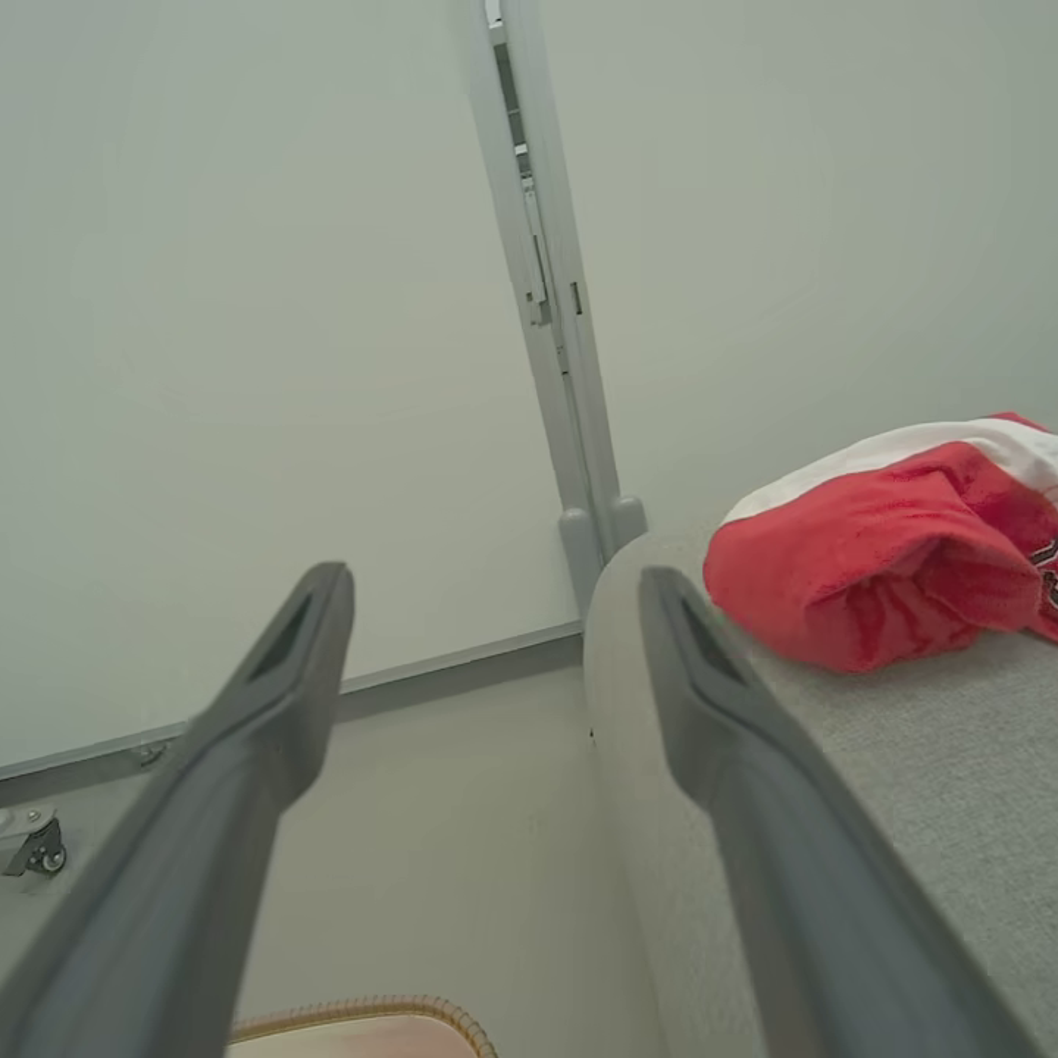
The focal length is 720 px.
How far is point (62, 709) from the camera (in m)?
0.95
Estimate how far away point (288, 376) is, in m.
0.81
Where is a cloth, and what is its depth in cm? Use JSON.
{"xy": [944, 534], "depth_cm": 27.9}
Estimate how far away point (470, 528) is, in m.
0.89
